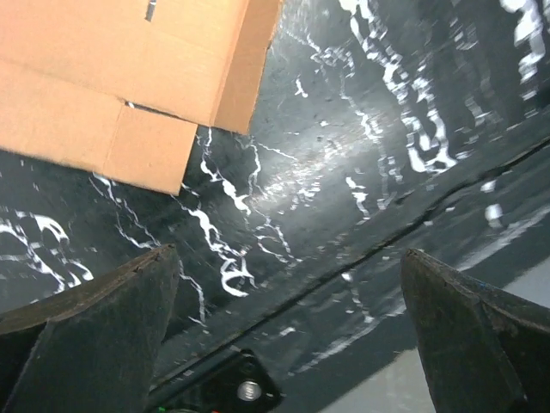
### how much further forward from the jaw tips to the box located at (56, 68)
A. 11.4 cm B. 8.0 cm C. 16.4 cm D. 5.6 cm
C.

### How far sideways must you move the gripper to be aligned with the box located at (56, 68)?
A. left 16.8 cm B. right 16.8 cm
A.

